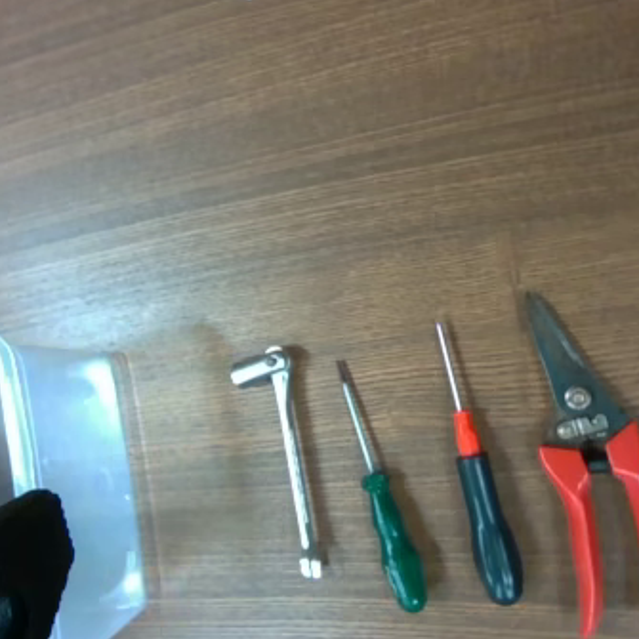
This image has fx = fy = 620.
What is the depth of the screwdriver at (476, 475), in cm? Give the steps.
Physical span ≈ 14.7 cm
Edges: (438, 323), (508, 604)
Span in the image = √((508 − 438)² + (604 − 323)²) = 290 px
Distance from the camera = focal length × physical span ÷ span in the image = 620 × 14.7 ÷ 290 = 31.4 cm
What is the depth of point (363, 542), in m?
0.344
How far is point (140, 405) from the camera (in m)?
0.386
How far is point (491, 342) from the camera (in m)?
0.334
